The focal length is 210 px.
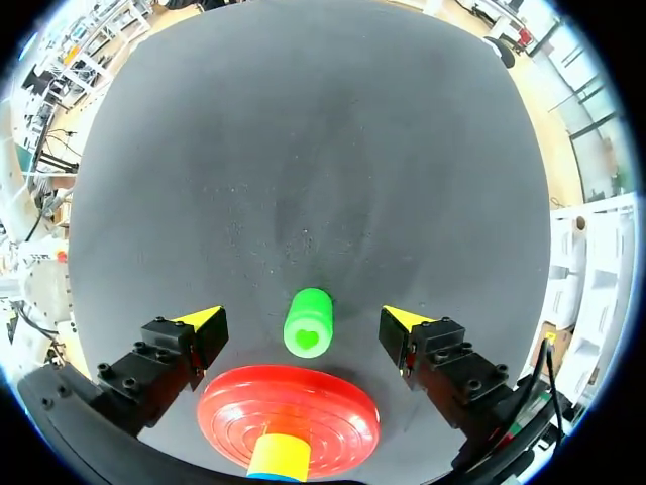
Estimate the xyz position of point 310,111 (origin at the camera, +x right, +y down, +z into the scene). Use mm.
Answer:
(0, -98, 148)

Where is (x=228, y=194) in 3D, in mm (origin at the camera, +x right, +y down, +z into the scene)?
(-61, -31, 149)

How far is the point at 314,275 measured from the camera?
14.3 cm

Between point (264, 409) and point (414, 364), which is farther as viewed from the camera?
point (264, 409)

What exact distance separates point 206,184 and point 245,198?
3.8cm

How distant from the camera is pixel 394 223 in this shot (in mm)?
141

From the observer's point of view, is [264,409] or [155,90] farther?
[155,90]

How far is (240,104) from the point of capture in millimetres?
152

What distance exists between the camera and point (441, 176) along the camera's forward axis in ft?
0.458

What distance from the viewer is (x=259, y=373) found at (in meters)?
0.132

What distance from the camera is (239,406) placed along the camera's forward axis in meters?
0.112

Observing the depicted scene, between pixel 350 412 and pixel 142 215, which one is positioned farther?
pixel 142 215

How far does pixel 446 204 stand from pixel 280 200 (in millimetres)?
125

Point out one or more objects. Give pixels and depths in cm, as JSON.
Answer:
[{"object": "green cylinder", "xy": [308, 321], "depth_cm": 9.1}]

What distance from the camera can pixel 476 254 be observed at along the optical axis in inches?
5.31

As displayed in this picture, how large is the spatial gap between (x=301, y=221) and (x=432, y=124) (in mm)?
139

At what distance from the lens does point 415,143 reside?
0.466ft

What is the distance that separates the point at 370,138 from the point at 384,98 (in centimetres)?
4.6
